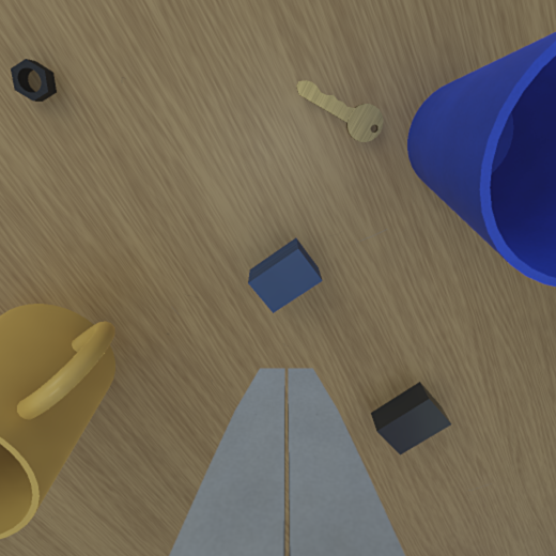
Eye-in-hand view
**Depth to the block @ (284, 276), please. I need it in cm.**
21.7 centimetres

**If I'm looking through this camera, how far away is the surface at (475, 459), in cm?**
30.3 centimetres

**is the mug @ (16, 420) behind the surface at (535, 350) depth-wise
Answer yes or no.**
No

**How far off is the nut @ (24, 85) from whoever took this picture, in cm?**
19.0 centimetres

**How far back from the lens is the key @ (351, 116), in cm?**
19.9 centimetres

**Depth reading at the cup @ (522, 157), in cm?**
19.7 centimetres

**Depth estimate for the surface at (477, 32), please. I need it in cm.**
18.8 centimetres

